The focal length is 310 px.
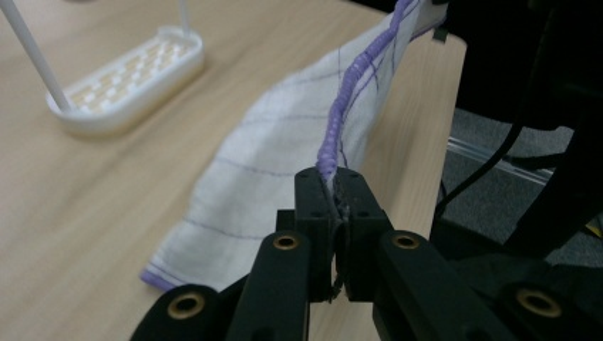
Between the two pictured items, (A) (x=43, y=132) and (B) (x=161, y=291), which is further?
(A) (x=43, y=132)

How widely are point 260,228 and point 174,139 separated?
0.389 feet

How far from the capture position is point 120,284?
19.2 centimetres

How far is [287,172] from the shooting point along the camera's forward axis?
9.77 inches

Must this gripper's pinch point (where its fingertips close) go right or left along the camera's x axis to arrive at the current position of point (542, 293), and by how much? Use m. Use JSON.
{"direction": "right", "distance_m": 0.035}

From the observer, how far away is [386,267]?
0.067 metres

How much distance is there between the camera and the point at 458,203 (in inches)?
43.58

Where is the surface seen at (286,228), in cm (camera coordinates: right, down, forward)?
(-0.4, 1.6, 8.7)

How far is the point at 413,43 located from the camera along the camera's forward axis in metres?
0.453

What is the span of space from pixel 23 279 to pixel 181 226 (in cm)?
9.3

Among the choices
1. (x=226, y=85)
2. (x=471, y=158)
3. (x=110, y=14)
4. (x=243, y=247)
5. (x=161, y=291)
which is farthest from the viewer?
(x=471, y=158)

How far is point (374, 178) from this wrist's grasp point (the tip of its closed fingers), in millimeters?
173

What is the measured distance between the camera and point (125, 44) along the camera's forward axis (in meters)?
0.357

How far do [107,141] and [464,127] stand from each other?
145.9cm

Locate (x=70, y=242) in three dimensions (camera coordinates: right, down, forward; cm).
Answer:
(-15.4, 4.8, 20.4)

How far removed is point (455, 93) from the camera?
38.6 centimetres

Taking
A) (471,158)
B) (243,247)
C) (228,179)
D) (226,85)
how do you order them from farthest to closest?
(471,158)
(226,85)
(228,179)
(243,247)

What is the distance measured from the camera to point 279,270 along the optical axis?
0.062 metres

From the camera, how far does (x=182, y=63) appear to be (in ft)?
1.013

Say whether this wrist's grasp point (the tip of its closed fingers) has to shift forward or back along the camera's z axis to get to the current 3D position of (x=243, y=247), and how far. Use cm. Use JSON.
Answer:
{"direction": "forward", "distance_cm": 10.2}

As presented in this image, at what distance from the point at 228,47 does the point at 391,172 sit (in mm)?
252

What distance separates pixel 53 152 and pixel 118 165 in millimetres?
54

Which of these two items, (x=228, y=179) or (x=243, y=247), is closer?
(x=243, y=247)

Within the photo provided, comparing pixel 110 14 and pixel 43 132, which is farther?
pixel 110 14

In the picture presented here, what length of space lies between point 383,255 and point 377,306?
1.7cm

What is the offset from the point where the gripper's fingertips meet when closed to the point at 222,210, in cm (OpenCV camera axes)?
(-6.8, 2.3, 11.7)

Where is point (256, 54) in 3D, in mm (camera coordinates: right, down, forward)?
(-55, -143, 380)
